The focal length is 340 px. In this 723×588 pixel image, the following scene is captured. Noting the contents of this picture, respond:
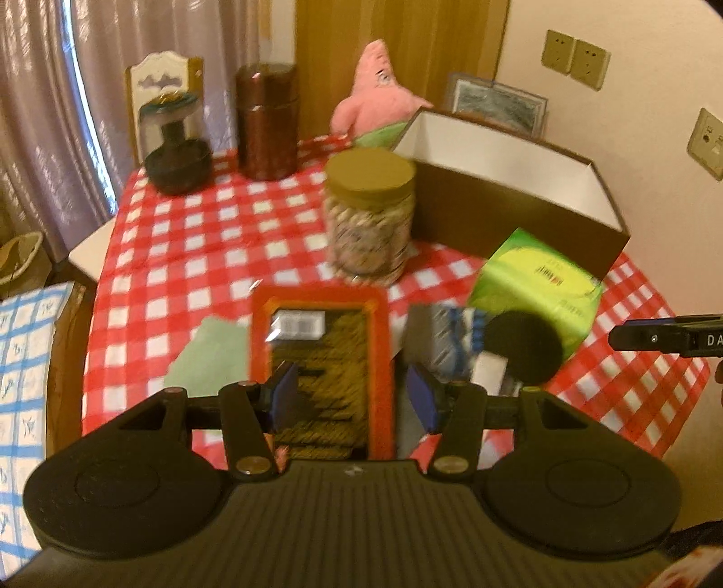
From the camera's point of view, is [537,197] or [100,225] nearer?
[537,197]

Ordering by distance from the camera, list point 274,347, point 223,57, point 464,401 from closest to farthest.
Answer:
1. point 464,401
2. point 274,347
3. point 223,57

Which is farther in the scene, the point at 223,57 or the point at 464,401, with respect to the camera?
the point at 223,57

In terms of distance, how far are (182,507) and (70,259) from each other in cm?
121.6

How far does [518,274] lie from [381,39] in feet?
1.84

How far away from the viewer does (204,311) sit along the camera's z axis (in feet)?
1.17

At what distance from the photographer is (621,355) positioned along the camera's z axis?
339 mm

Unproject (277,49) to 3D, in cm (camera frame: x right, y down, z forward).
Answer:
(-18.9, -58.9, 67.4)

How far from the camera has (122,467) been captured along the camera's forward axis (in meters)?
0.05

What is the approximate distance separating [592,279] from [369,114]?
0.44 m

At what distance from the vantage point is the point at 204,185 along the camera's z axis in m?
0.53

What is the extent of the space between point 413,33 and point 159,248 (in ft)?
2.10

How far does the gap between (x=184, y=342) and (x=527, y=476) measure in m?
0.35

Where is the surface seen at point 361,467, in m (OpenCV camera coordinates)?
(0.001, 0.035, 0.058)

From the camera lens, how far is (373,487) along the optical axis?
0.173 ft

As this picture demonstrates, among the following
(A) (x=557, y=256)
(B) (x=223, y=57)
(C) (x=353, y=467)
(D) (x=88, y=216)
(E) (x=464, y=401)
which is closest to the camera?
(C) (x=353, y=467)

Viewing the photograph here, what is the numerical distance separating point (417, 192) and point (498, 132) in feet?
0.87

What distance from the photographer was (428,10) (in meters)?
0.52

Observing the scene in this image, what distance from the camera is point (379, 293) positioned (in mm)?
266

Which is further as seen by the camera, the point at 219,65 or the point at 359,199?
the point at 219,65

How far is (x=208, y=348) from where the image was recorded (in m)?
0.28

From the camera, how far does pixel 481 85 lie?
0.58m

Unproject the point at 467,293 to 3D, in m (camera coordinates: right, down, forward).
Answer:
(0.141, 0.008, 0.402)
